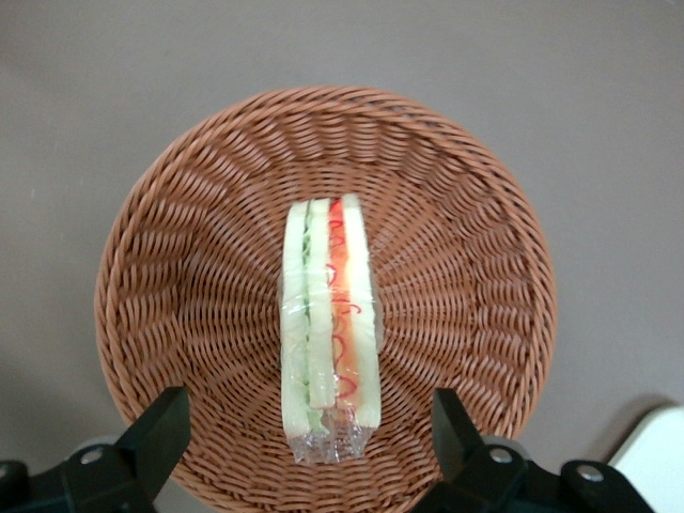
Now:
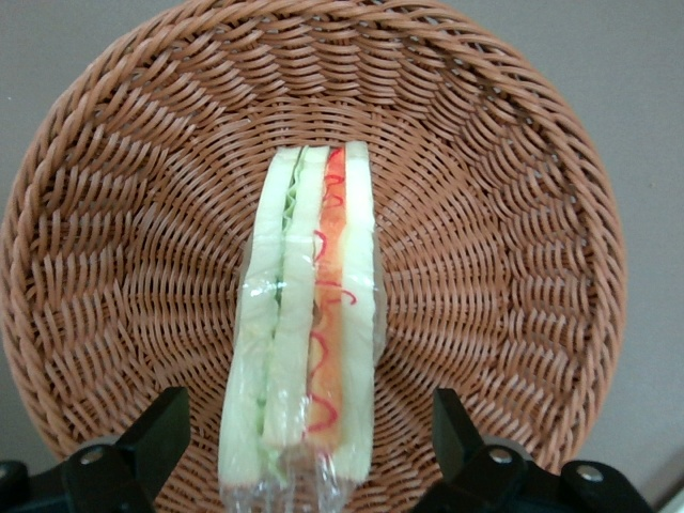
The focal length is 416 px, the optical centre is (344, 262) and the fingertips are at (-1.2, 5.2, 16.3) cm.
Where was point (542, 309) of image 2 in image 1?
[500, 304]
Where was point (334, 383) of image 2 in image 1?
[352, 366]
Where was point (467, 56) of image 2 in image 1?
[422, 131]
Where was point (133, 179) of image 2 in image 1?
[183, 234]
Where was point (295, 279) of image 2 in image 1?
[317, 300]
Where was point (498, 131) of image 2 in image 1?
[452, 178]
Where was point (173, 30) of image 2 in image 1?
[215, 131]
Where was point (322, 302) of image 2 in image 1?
[337, 314]
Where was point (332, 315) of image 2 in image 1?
[346, 322]
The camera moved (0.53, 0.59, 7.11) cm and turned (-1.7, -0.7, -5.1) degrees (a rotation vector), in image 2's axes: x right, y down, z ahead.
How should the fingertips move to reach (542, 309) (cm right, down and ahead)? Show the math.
Same point in image 1: (500, 304)
Lens distortion: small
Corrected for the turn = (500, 304) rotated by (1.7, 0.7, 5.1) degrees = (502, 306)
Shift in x = 502 - 542 = -40 px
Pixels from centre = 502 - 344 = 158 px
Depth = (focal length × move right - pixels from centre × move ahead) / shift = (416 × 0.53 - 158 × 7.11) / (-40) = (220.48 - 1123.38) / (-40) = -902.9 / (-40) = 22.6 cm
Right of the camera = (x - centre x) × depth / focal length = (542 - 344) × 22.6 / 416 = 10.8 cm
Down from the camera = (y - centre y) × depth / focal length = (309 - 262) × 22.6 / 416 = 2.6 cm
From the fingertips = (right, down, depth) - fingertips = (10.8, 2.6, 22.6) - (-1.2, 5.2, 16.3) = (12.0, -2.6, 6.3) cm
Between the fingers? no
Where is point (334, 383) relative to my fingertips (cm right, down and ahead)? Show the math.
Same point in image 1: (352, 366)
Lens distortion: small
Corrected for the turn = (352, 366) rotated by (1.7, 0.7, 5.1) degrees = (348, 354)
Shift in y = 354 - 383 = -29 px
Pixels from centre = 354 - 262 = 92 px
Depth = (focal length × move down - pixels from centre × move ahead) / shift = (416 × 0.59 - 92 × 7.11) / (-29) = (245.44 - 654.12) / (-29) = -408.68 / (-29) = 14.1 cm
Right of the camera = (x - centre x) × depth / focal length = (334 - 344) × 14.1 / 416 = -0.3 cm
Down from the camera = (y - centre y) × depth / focal length = (383 - 262) × 14.1 / 416 = 4.1 cm
From the fingertips = (right, down, depth) - fingertips = (-0.3, 4.1, 14.1) - (-1.2, 5.2, 16.3) = (0.9, -1.1, -2.2) cm
Between the fingers? maybe
